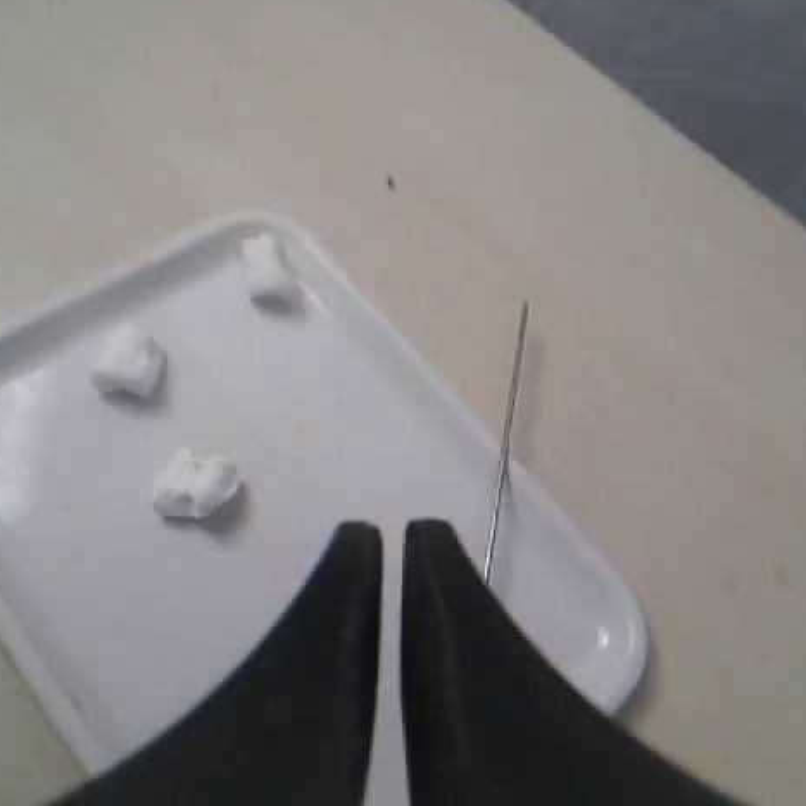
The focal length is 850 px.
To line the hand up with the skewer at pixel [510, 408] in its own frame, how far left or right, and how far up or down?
2.1 inches to the right, then 3.4 inches down
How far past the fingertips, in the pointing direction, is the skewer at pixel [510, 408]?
10.1 inches
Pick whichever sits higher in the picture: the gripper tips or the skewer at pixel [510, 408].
the skewer at pixel [510, 408]
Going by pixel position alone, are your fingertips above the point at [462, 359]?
no
